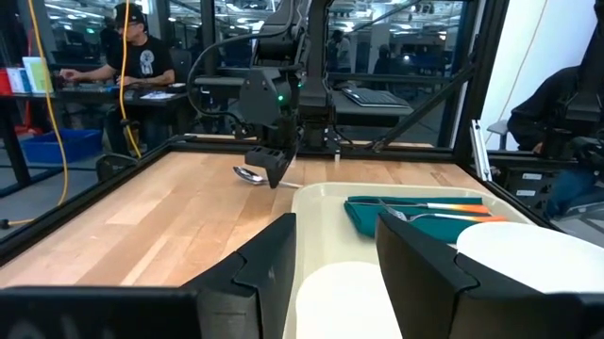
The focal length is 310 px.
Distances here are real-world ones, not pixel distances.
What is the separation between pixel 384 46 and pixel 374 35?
0.528 feet

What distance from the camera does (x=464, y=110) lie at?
70.8 centimetres

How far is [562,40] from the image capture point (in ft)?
7.268

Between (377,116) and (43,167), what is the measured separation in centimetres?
362.0

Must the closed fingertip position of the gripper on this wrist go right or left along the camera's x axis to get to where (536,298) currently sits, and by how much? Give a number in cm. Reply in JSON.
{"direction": "right", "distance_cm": 2.1}

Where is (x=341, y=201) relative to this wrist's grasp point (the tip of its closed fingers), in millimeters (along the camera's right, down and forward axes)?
(54, 33, 428)

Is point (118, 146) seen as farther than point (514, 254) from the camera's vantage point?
Yes

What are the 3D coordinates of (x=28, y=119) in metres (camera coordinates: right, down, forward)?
(-3.015, -0.586, 3.299)

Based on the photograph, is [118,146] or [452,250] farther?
[118,146]

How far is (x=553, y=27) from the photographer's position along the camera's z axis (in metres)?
2.199

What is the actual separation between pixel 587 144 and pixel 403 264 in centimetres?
90.2

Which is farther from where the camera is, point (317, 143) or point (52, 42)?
point (52, 42)

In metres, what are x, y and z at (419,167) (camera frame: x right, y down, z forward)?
(0.278, -0.013, 0.738)

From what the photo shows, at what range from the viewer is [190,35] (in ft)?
10.531

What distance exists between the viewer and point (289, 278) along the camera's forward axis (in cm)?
8.6

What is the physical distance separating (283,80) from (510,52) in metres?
2.536

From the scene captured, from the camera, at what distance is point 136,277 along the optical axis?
34.4 centimetres

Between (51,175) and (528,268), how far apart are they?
12.274ft

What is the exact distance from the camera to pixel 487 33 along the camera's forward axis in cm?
63.2

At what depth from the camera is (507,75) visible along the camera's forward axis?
7.638ft

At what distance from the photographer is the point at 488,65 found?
25.85 inches

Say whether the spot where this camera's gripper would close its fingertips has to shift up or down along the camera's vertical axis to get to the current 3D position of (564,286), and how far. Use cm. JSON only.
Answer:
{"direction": "down", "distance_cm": 8.7}

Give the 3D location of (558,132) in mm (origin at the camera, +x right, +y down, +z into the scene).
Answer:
(601, -96, 717)

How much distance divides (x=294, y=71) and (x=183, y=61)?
2.253 metres

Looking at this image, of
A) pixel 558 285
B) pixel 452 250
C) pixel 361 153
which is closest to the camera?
pixel 452 250

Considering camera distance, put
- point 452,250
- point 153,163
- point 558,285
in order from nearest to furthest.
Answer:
point 452,250, point 558,285, point 153,163

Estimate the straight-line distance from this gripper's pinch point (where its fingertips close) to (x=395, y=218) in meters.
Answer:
0.023
